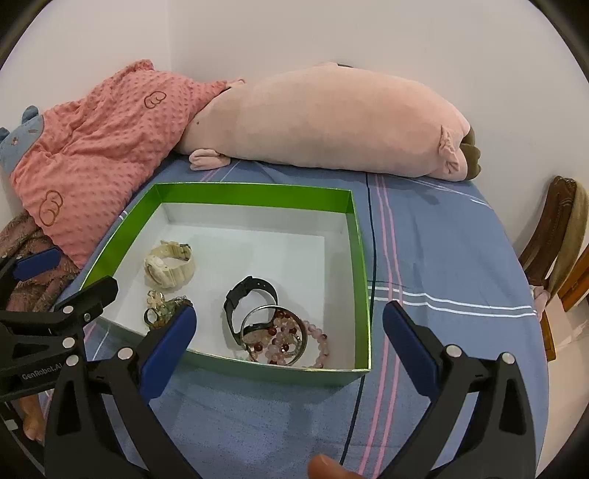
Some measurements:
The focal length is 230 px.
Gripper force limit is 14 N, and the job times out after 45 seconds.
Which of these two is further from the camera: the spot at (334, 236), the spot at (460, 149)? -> My answer is the spot at (460, 149).
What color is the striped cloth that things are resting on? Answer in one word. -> Blue
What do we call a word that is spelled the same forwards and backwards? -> A word that reads the same in both directions is called a palindrome.
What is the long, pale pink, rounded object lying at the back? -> It is a soft stuffed plush toy or pillow.
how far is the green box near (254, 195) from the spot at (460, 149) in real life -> approx 0.490 m
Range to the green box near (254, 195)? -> Estimated at 0.279 m.
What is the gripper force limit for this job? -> 14 N
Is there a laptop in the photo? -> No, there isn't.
